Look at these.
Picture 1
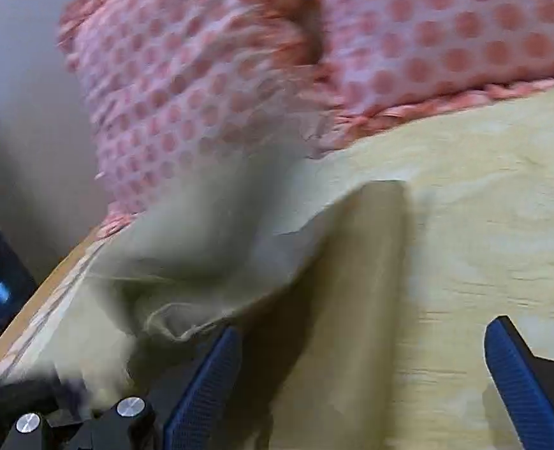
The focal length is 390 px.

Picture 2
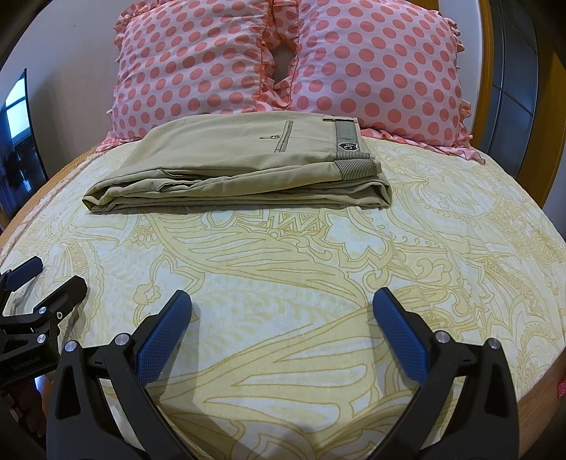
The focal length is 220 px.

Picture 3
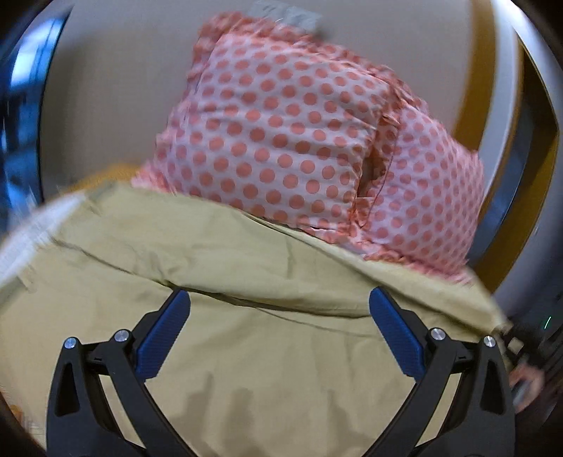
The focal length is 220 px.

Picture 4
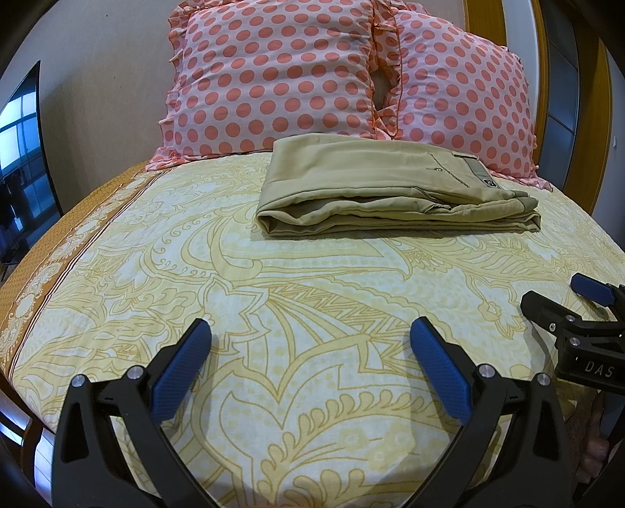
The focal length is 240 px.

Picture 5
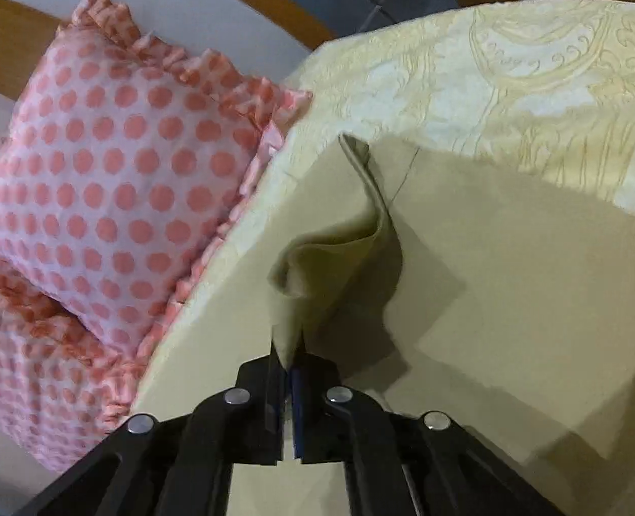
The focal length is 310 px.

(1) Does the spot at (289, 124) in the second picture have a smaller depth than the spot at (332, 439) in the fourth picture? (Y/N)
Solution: N
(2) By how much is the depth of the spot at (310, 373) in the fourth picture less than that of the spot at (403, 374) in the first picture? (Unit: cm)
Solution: 5.5 cm
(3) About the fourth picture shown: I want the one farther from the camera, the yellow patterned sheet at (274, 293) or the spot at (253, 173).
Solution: the spot at (253, 173)
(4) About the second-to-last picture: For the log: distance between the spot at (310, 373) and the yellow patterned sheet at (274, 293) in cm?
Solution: ~5.6 cm
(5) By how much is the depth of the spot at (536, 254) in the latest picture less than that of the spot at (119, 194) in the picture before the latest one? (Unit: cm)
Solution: 22.8 cm
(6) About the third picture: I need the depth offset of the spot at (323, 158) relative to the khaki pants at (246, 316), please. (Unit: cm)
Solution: ~19.3 cm
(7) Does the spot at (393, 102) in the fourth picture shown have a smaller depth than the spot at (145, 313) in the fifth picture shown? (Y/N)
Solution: N
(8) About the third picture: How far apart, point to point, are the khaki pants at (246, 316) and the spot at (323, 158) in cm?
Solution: ~32.9 cm
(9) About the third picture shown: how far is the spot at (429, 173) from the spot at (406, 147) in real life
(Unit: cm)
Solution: ~8.4 cm
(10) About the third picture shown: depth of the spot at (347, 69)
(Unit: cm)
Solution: ~38.0 cm
